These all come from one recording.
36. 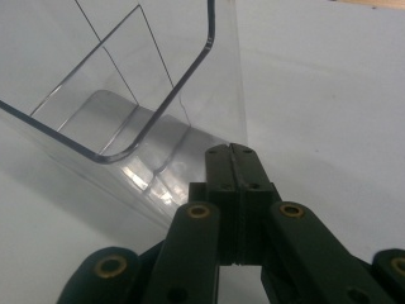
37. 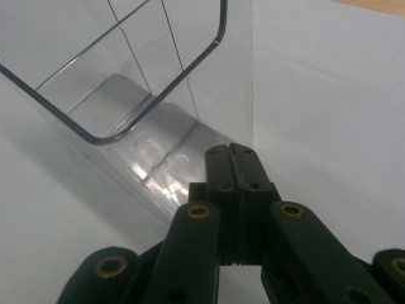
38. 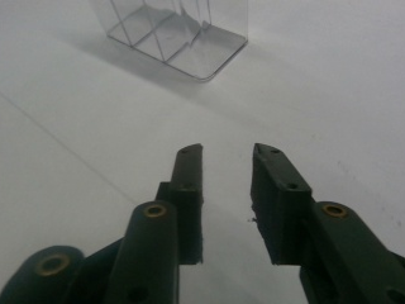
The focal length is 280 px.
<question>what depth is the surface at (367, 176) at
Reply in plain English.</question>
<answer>It's roughly 14.9 centimeters from the lens.</answer>
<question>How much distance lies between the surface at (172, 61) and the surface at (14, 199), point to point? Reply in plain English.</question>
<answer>That's roughly 15.1 centimeters.</answer>
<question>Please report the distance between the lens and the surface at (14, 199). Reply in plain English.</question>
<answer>17.8 centimeters from the camera.</answer>
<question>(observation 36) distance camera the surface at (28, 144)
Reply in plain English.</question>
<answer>Depth: 19.1 centimeters.</answer>
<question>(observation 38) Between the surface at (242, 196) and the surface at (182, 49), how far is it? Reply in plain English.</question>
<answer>About 13.4 centimeters.</answer>
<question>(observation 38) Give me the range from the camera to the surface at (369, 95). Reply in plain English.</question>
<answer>About 17.7 centimeters.</answer>
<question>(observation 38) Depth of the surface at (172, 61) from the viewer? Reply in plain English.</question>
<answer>Approximately 22.4 centimeters.</answer>
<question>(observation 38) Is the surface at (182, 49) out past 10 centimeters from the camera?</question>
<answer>yep</answer>
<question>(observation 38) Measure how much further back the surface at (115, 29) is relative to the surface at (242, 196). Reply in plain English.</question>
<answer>Around 9.9 centimeters deeper.</answer>
